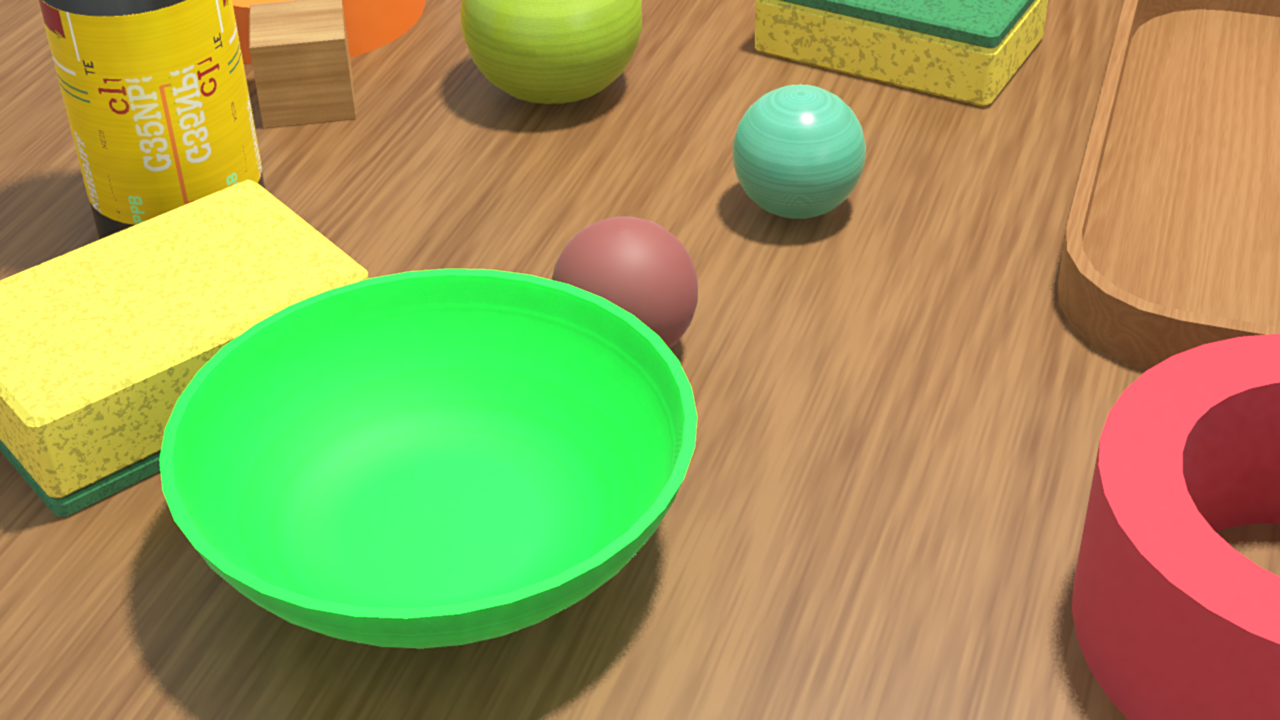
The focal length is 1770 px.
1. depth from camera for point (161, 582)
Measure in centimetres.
Maybe 45.5 cm.
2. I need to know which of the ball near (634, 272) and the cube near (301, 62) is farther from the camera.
It's the cube.
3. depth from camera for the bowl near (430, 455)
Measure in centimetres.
Maybe 48.5 cm.
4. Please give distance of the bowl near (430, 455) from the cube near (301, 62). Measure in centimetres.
Around 19.6 cm, point to point.
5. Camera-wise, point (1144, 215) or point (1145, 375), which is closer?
Point (1145, 375) is in front.
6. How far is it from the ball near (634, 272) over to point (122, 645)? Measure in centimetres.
roughly 16.7 cm
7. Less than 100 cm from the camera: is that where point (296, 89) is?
Yes
